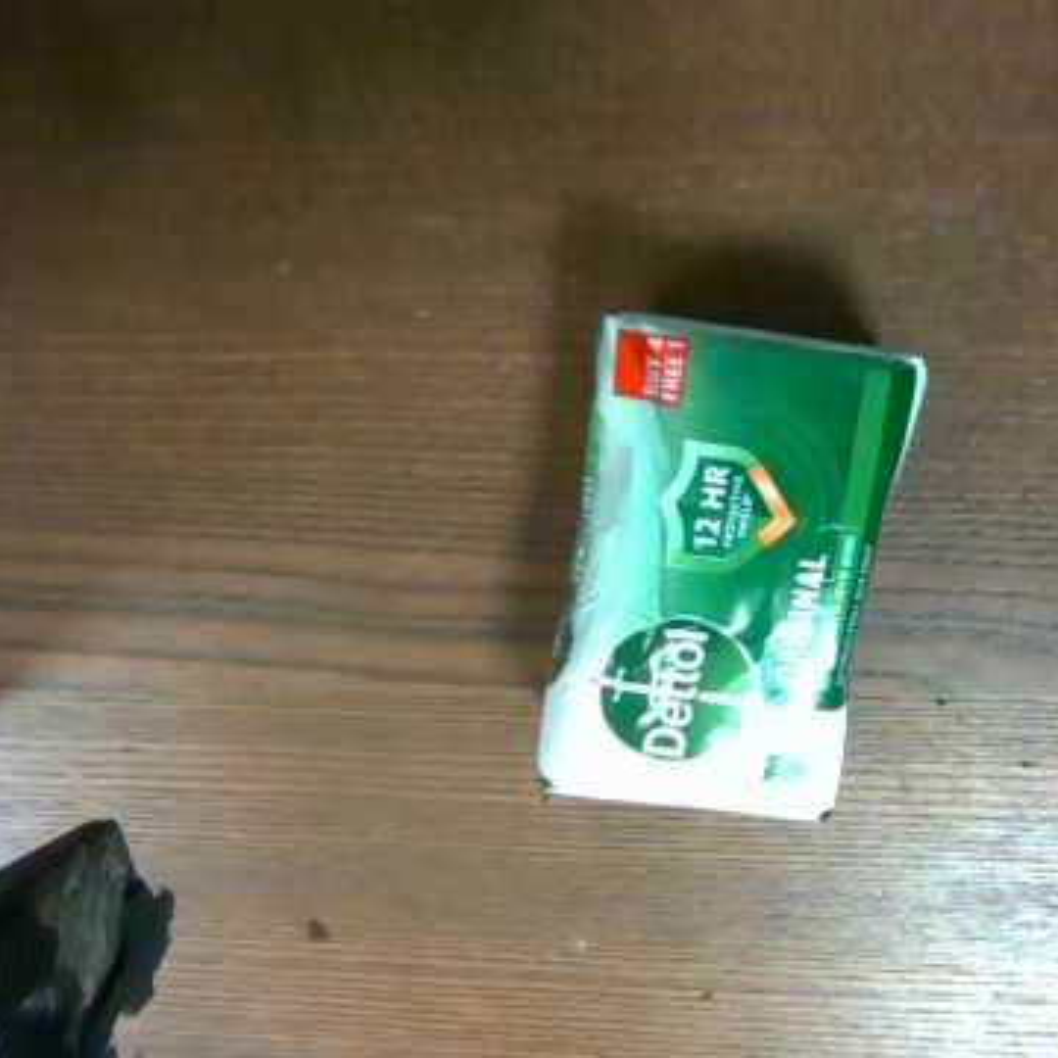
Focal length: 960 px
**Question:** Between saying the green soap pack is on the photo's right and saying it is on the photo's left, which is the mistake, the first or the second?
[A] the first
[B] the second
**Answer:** [B]

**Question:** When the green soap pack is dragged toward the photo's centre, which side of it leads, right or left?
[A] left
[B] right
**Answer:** [A]

